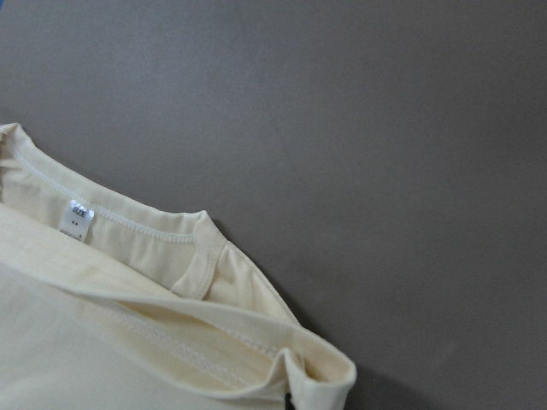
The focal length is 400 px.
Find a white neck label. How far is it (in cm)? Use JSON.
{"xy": [77, 219], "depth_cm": 25.3}
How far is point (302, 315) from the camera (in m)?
0.21
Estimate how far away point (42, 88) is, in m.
0.28
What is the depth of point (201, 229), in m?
0.23
